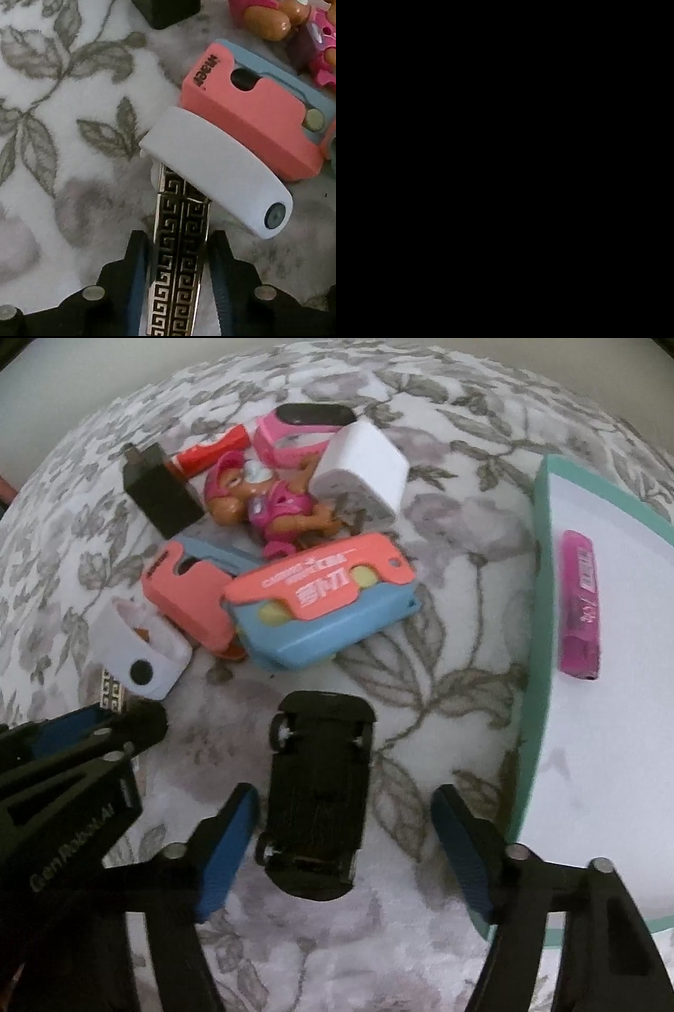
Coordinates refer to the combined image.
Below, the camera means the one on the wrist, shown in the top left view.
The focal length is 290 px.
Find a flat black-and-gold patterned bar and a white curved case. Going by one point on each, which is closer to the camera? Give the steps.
Flat black-and-gold patterned bar: pixel (178, 261), depth ~ 11.2 cm
White curved case: pixel (218, 172), depth ~ 8.7 cm
Comparison: 8.7 < 11.2
Closer to the camera: white curved case
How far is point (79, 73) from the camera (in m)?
0.14
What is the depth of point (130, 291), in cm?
8.3
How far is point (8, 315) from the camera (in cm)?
6.6
